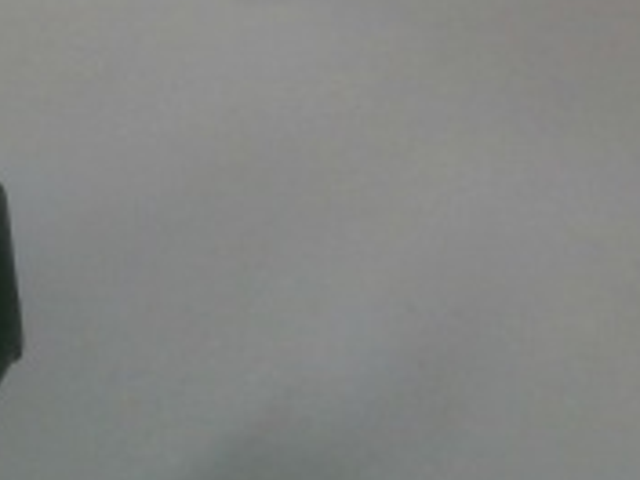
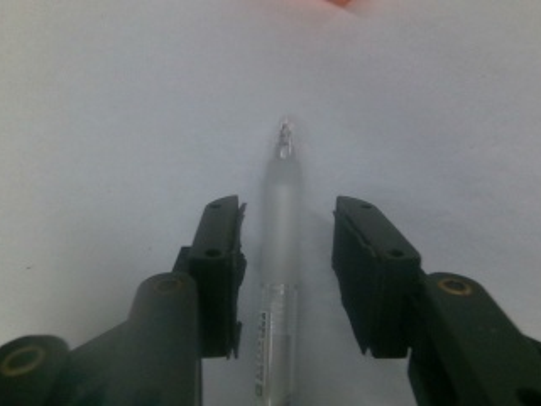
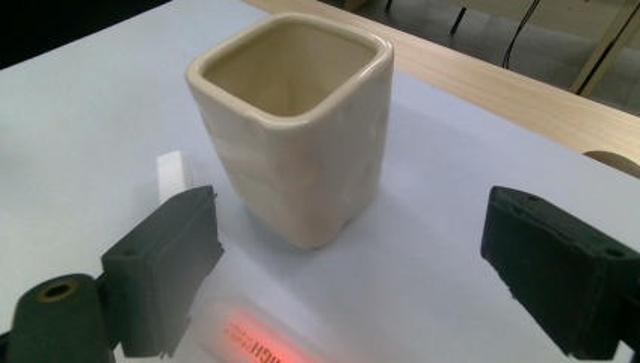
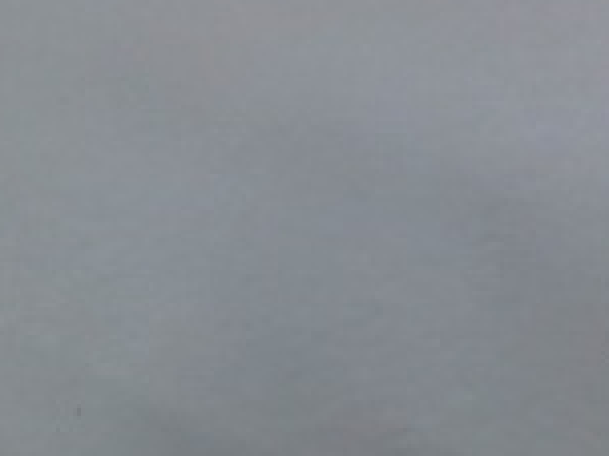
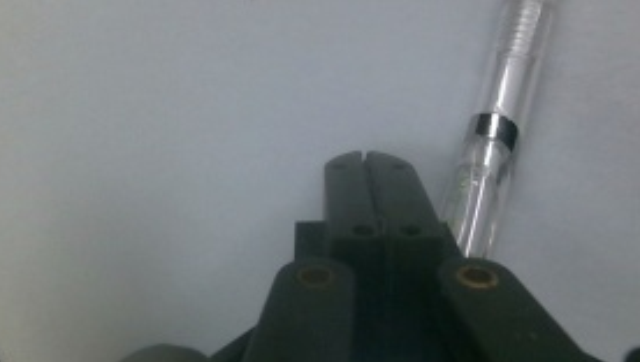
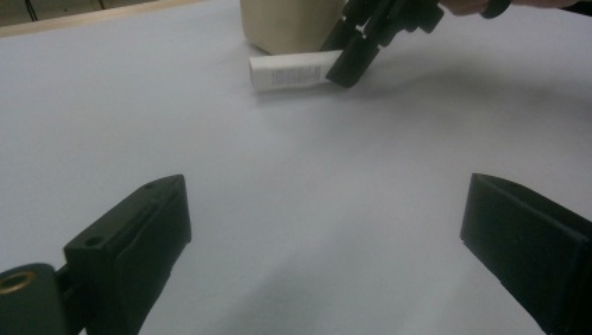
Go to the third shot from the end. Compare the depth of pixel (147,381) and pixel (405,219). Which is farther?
pixel (405,219)
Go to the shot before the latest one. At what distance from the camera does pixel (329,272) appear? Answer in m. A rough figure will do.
0.07 m
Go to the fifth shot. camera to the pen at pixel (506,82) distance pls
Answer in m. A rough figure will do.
0.12 m
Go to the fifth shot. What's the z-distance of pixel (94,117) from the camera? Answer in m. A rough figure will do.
0.13 m
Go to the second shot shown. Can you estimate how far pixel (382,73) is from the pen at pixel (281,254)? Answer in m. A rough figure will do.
0.07 m
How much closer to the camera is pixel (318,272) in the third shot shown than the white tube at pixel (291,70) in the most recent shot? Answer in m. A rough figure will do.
0.03 m
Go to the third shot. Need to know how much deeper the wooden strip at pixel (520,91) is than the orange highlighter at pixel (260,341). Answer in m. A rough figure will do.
0.16 m
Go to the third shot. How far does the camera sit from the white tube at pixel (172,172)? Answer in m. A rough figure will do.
0.23 m
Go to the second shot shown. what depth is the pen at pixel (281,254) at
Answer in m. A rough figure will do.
0.12 m
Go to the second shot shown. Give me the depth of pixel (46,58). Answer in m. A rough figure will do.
0.14 m
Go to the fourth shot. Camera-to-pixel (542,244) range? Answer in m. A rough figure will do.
0.16 m
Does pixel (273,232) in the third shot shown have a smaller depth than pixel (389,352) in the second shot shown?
no
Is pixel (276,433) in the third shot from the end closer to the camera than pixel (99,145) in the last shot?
yes
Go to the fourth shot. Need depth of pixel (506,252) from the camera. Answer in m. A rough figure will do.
0.16 m
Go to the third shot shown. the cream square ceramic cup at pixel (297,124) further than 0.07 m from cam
yes
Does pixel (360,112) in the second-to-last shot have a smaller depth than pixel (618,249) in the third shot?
no
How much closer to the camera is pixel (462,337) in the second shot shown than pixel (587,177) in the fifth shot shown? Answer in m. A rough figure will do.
0.05 m
